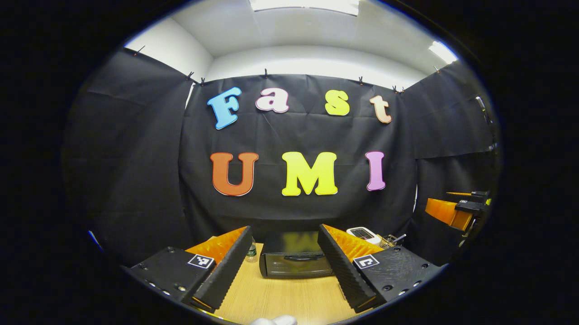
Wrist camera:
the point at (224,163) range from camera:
84.0 centimetres
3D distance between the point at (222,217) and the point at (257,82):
111.6 centimetres
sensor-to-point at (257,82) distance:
92.4 centimetres
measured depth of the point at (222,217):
78.3 centimetres
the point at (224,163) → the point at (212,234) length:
56.3 centimetres
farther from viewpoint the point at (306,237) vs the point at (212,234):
the point at (212,234)
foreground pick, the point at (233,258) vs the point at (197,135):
the point at (233,258)
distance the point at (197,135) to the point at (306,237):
94.1 centimetres
